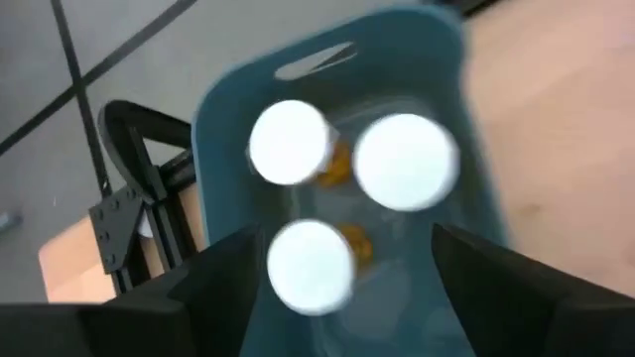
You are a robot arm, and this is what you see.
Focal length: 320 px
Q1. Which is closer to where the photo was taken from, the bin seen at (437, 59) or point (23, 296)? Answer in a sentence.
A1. That's the bin seen at (437, 59).

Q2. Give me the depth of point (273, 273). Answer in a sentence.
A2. I'd estimate 160 millimetres.

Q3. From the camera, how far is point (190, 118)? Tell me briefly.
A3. Maybe 1323 millimetres.

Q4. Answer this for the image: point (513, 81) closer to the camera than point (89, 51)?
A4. yes

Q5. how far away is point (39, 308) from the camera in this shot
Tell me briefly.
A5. Somewhere near 35 millimetres.

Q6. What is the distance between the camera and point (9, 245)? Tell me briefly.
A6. 1673 millimetres, roughly.

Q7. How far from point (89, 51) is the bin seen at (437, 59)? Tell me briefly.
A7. Close to 1948 millimetres.

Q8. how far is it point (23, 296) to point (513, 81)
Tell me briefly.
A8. About 2232 millimetres apart.

